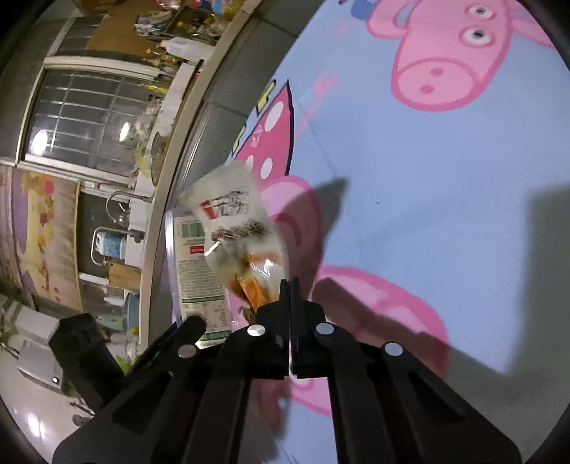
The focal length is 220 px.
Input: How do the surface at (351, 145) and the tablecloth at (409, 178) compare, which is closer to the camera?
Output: the tablecloth at (409, 178)
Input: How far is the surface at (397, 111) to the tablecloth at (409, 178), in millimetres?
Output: 41 mm
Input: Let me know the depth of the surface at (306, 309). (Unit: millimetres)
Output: 93 mm
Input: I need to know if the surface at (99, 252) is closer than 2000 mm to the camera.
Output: yep
